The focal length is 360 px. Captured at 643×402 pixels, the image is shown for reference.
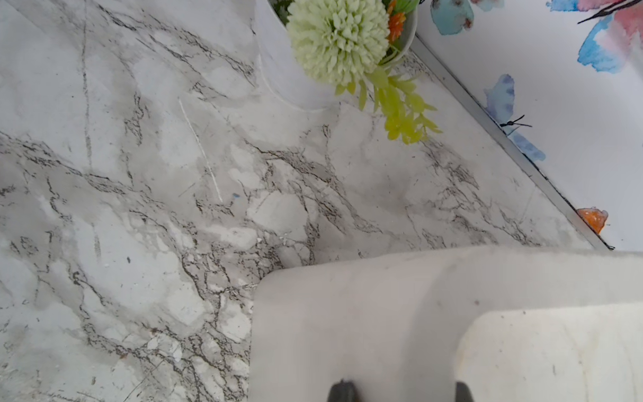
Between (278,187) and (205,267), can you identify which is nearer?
(205,267)

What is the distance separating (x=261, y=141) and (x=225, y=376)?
0.638 ft

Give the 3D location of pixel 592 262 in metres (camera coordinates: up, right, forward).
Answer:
(-0.017, 0.077, 0.089)

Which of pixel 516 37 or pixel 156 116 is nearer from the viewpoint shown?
pixel 156 116

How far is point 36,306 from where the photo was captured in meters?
0.292

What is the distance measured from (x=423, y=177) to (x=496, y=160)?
122 millimetres

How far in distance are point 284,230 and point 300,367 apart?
21.8cm

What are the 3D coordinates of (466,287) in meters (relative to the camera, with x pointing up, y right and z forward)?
(-0.018, 0.033, 0.076)

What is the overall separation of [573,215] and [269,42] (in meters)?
0.480

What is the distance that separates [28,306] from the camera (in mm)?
291

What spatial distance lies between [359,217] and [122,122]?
21.9cm

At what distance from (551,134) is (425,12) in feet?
0.733

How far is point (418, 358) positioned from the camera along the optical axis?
7.1 centimetres

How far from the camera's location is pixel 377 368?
0.262 feet

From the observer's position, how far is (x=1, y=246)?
293 mm

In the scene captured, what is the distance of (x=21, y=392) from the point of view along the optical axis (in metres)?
0.283

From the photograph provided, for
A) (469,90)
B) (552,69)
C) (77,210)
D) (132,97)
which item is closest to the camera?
(77,210)

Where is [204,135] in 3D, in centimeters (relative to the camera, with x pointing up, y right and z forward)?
(5.4, -10.0, 34.1)

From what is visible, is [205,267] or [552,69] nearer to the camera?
[205,267]

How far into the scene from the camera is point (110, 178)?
0.316 meters

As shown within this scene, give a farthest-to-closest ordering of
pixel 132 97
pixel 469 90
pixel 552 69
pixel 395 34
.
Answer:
pixel 469 90, pixel 552 69, pixel 132 97, pixel 395 34

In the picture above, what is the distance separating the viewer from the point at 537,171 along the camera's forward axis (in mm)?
471

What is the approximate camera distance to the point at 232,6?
36.7 cm
